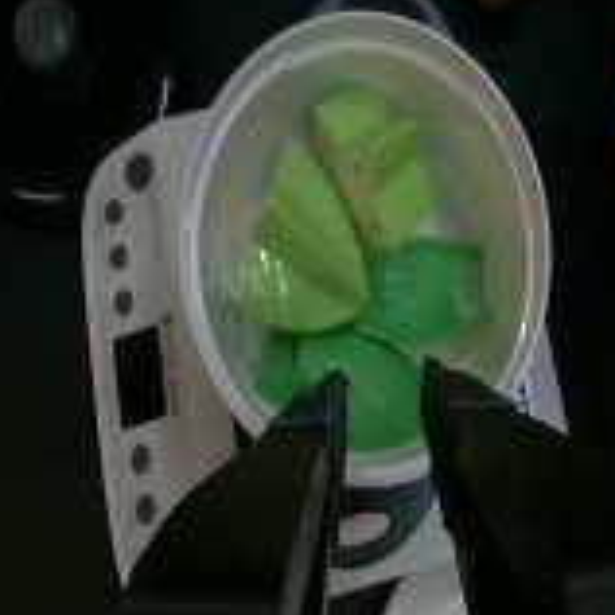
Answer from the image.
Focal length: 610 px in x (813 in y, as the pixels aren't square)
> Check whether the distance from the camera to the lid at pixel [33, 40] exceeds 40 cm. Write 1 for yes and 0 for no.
0
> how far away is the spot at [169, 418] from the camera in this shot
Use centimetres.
22.8 cm
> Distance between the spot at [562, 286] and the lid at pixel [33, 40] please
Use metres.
0.239 m
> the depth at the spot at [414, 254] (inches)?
8.0 in
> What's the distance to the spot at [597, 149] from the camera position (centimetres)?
28.4 cm
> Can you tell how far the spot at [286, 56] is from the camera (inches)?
7.5 in
